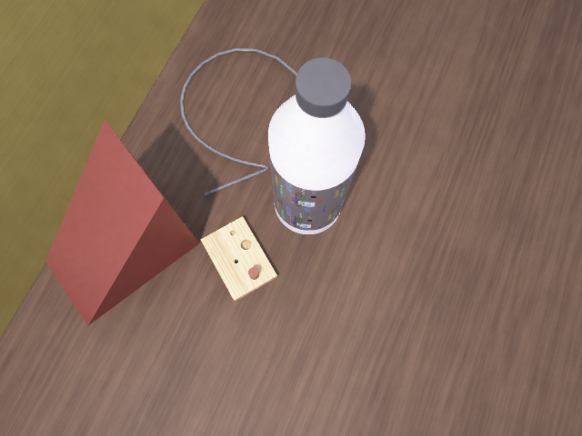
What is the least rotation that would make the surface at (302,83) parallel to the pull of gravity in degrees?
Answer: 90
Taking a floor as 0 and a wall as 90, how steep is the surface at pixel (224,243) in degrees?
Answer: 0
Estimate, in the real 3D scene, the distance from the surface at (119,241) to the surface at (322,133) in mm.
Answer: 180
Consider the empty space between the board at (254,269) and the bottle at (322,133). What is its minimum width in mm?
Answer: 29
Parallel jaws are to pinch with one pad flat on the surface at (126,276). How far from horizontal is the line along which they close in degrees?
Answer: 0
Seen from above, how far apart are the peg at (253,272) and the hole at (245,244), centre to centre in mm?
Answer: 29
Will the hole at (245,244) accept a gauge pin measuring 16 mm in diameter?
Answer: no
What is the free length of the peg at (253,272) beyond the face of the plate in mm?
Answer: 14
